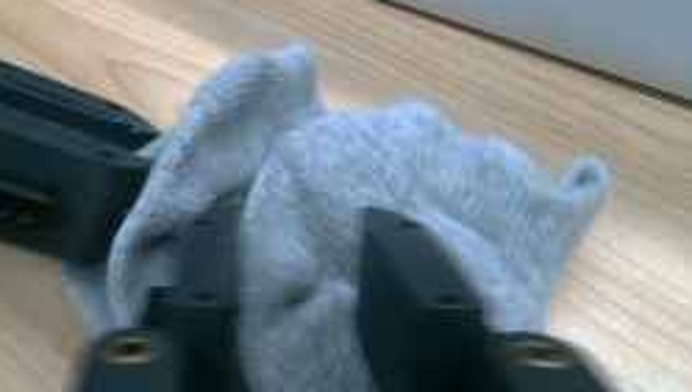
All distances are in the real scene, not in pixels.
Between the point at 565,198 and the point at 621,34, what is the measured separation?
0.257ft

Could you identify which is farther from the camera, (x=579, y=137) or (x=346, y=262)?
(x=579, y=137)

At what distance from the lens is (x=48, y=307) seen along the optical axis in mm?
127

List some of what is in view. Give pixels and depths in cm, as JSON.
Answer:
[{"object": "sock", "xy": [412, 182], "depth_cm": 9.8}]

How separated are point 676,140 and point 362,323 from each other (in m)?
0.114

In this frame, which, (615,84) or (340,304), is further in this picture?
(615,84)

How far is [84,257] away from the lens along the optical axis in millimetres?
95

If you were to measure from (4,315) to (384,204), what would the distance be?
0.091 meters

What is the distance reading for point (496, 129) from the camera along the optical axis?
6.54 inches

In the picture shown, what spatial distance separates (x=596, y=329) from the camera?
13.2cm

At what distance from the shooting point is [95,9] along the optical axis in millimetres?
195

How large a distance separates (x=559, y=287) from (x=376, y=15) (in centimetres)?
10.2

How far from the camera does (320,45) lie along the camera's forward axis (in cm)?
18.5

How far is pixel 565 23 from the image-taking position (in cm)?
17.1

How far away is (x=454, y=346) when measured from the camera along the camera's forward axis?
7.4cm

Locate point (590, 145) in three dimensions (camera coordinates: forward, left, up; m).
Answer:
(0.163, -0.060, 0.012)

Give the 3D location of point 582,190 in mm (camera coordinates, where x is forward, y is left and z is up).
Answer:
(110, -39, 1)

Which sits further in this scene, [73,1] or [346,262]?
[73,1]
